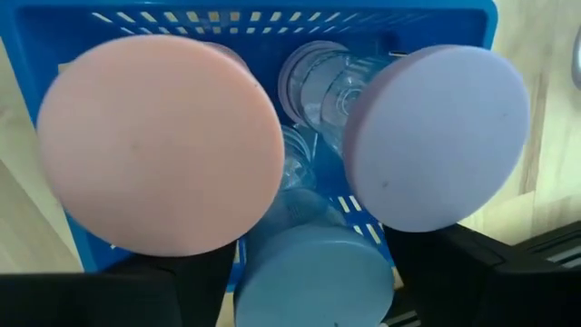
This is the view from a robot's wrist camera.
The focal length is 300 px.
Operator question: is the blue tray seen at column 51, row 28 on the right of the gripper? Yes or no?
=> no
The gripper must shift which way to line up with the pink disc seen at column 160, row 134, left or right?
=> Left.
